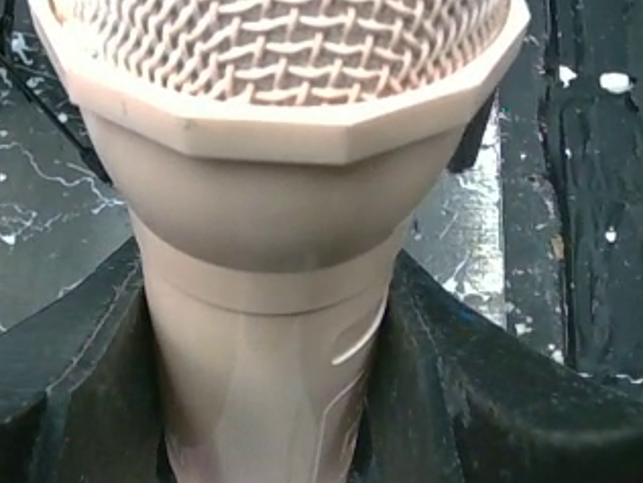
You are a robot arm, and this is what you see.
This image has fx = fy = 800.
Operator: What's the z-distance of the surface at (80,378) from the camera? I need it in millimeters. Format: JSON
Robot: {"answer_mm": 79}
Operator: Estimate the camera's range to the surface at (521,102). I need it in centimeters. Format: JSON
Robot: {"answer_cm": 47.3}
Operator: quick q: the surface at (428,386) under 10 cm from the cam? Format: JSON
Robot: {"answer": true}
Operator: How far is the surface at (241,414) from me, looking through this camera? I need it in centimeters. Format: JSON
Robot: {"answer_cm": 11.3}
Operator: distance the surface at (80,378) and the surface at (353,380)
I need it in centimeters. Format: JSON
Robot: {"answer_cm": 4.7}
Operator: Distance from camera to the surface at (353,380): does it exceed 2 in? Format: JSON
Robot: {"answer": true}
